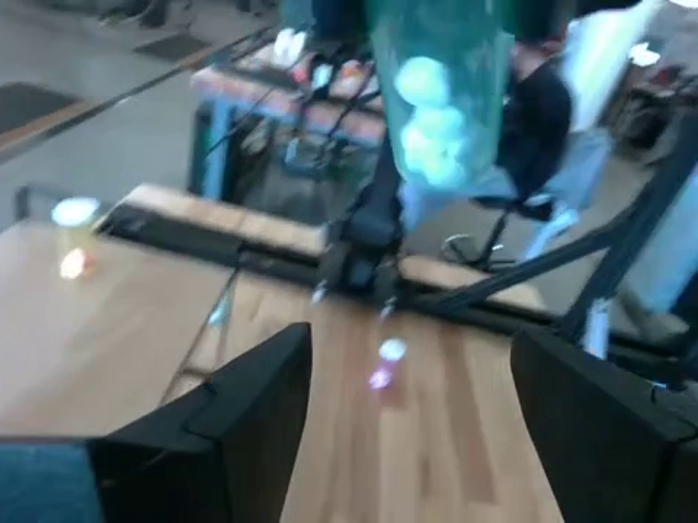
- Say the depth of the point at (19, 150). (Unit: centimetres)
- 251.2 cm
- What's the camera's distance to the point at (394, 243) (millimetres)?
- 691 mm
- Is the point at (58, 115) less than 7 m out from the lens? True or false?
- true
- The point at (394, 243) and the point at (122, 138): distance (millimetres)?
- 2760 mm
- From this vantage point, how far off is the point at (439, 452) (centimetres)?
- 52.5 cm
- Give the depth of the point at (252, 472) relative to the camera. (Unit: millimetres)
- 68 mm
